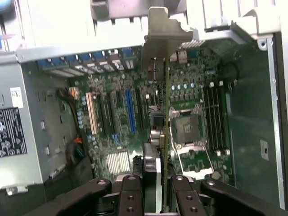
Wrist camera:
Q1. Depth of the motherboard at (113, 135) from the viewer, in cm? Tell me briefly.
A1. From the lens, the motherboard at (113, 135) is about 37.5cm away.

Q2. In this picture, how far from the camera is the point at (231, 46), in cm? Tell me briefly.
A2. The point at (231, 46) is at a depth of 27.2cm.

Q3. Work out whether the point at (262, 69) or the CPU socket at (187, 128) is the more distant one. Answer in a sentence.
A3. Looking at the point at (262, 69) and the CPU socket at (187, 128), the one further back is the CPU socket at (187, 128).

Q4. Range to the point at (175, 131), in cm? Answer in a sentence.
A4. The z-distance from the camera to the point at (175, 131) is 38.3cm.

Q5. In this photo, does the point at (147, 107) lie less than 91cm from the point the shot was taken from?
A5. Yep

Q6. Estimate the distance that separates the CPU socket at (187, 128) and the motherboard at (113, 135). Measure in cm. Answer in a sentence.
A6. The motherboard at (113, 135) lies at a distance from the CPU socket at (187, 128) of about 15.9cm.

